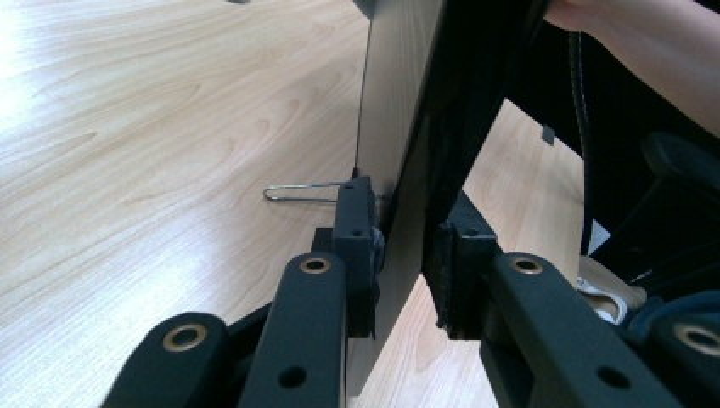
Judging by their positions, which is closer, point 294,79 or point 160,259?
point 160,259

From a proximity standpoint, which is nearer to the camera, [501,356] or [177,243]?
[501,356]

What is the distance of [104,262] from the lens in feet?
0.704

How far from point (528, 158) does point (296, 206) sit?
358mm

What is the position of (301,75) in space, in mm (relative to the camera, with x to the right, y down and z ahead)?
(-63, -137, 394)

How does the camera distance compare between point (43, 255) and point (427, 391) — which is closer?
point (43, 255)

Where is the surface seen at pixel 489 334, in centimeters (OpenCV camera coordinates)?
(2.7, 2.7, 7.7)

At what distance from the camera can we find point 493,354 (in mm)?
73

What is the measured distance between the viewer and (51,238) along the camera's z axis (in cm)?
21.0

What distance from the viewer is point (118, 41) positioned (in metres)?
0.313

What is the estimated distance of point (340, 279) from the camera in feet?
0.233

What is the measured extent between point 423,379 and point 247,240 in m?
0.159

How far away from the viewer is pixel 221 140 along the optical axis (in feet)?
0.987

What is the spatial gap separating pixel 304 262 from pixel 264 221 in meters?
0.208

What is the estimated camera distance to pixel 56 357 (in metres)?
0.182

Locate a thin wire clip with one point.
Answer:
(298,192)

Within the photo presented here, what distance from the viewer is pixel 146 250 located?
228 mm

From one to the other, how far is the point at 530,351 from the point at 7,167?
0.963 ft
